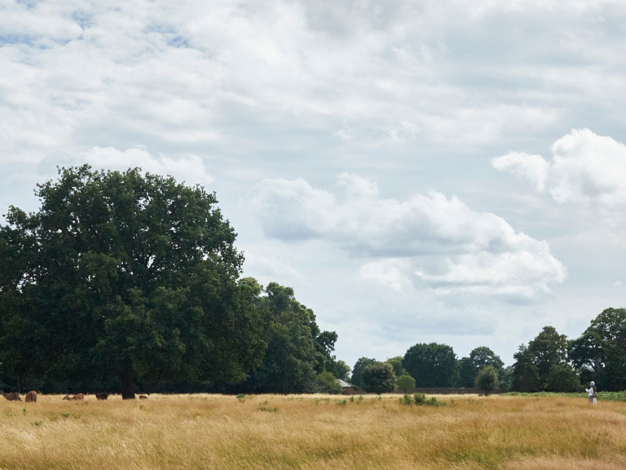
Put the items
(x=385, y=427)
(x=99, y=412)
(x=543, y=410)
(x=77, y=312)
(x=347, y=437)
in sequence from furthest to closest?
(x=77, y=312)
(x=543, y=410)
(x=99, y=412)
(x=385, y=427)
(x=347, y=437)

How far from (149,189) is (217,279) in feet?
23.9

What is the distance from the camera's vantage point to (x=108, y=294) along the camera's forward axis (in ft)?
117

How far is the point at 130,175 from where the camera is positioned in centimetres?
3871

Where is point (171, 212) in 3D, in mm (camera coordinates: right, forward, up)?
(-8684, 38815, 1365)

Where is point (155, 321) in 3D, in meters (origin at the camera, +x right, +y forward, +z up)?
(-8.54, 33.99, -4.66)

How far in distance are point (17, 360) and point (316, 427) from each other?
25.5 metres

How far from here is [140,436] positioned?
1373 centimetres

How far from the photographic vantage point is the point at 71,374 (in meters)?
36.6

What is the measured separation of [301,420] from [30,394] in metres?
19.6

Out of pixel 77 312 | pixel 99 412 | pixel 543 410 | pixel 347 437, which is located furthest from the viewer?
pixel 77 312

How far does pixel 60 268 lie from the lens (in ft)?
120

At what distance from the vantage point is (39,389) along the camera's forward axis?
71.5 meters

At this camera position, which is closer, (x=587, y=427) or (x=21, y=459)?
(x=21, y=459)

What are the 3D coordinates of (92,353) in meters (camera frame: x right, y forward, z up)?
(-12.47, 35.32, -6.71)

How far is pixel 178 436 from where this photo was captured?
1333cm

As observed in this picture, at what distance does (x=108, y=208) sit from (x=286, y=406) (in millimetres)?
16249

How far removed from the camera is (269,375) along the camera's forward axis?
7471cm

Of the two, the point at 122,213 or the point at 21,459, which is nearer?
the point at 21,459

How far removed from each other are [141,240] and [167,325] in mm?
5519

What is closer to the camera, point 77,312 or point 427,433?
point 427,433

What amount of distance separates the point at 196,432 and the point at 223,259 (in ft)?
85.6

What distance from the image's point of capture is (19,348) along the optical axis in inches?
1388
